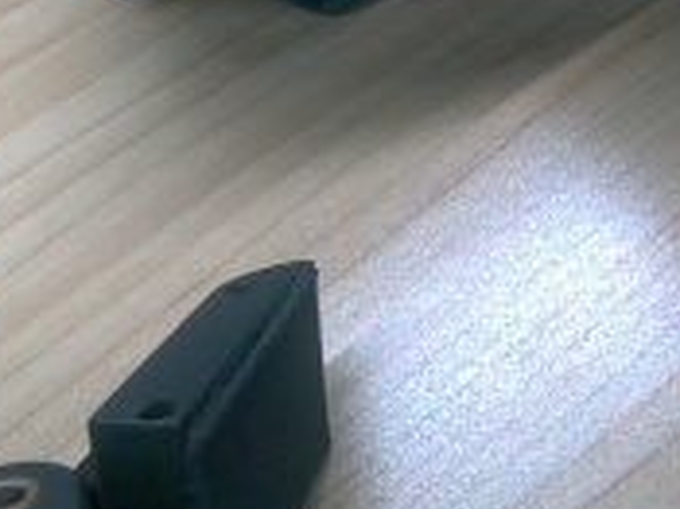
[INFO] estimated 3D distance, the point at [518, 464] to the point at [495, 258] (millimeters): 29
[INFO] estimated depth of the point at [483, 211] (millimeters): 118
[INFO] the point at [328, 390] range from camera (millimeters): 109
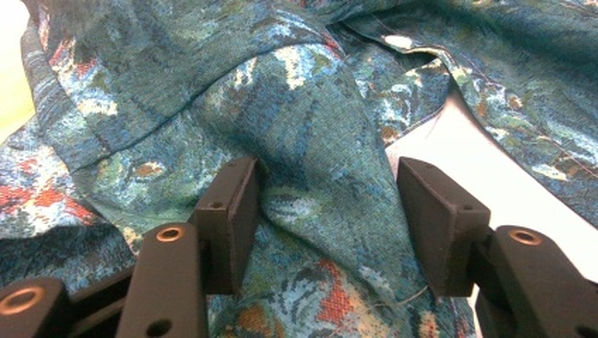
[INFO] estimated 3D distance, the shirt at [318, 127] to the point at [588, 99] (millimeters): 121
[INFO] estimated depth of the shirt at [318, 127] (millimeters): 86
[INFO] the point at [302, 31] range from camera (millimeters): 91
